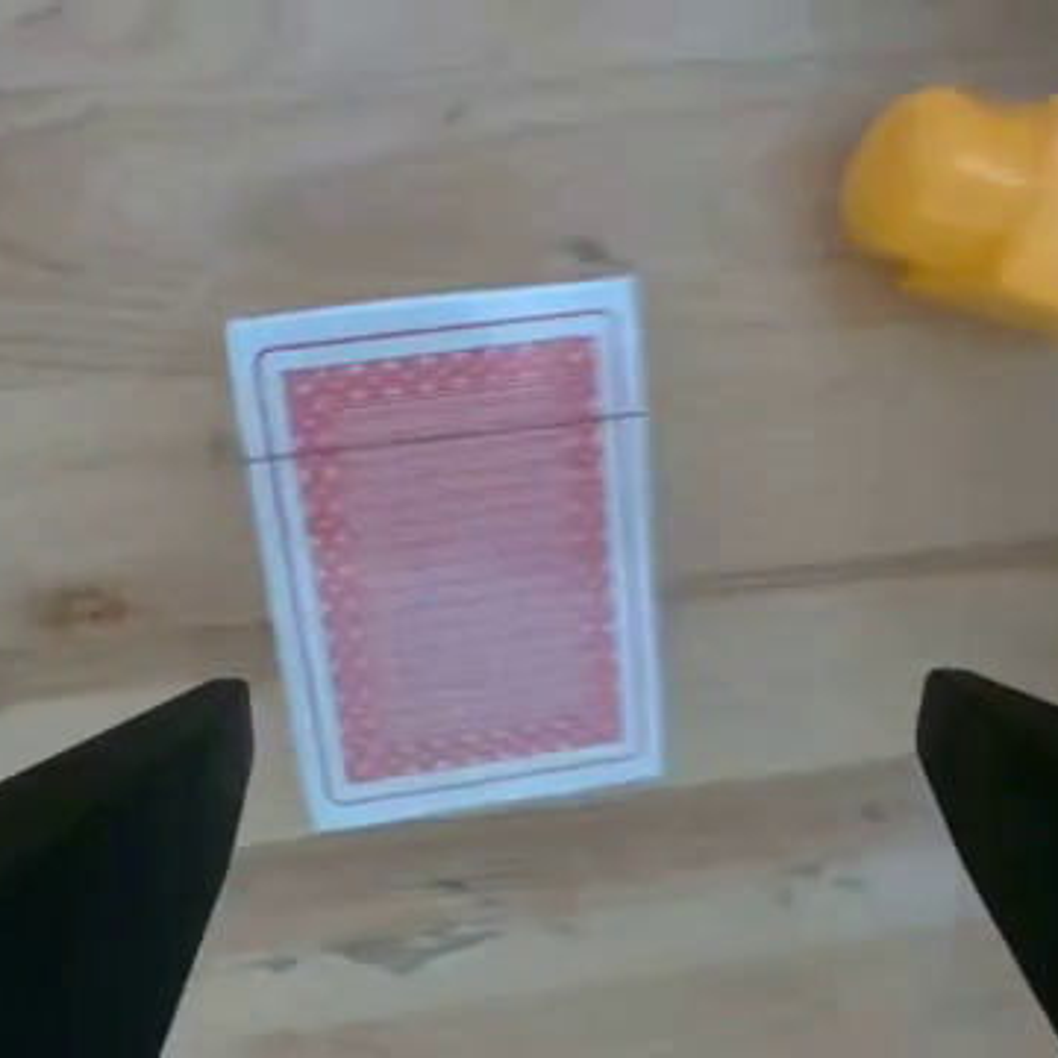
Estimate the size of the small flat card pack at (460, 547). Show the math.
True size ≈ 10.4 cm
Opposite edges: (428, 294), (494, 804)
Size in the image = sqrt((494 - 428)^2 + (804 - 294)^2) = 514 px
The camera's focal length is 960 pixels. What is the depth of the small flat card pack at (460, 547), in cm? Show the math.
Depth = focal length * true size / size in the image = 960 * 10.4 / 514 = 19.4 cm
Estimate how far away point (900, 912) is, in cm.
22.2
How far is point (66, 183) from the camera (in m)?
0.16
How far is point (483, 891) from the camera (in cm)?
20.7
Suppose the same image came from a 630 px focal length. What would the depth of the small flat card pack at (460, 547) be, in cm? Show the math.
Depth = focal length * true size / size in the image = 630 * 10.4 / 514 = 12.7 cm
